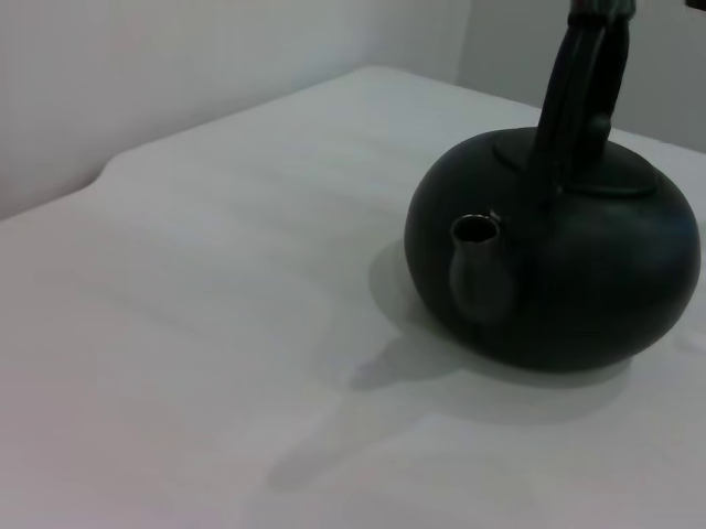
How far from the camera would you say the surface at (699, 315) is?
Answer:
364 mm
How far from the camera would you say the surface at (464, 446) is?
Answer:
260 mm
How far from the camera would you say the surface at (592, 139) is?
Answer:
284 mm
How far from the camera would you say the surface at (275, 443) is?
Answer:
250 mm
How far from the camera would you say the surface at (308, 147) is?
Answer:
499 mm
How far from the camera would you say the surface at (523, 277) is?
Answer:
261 mm
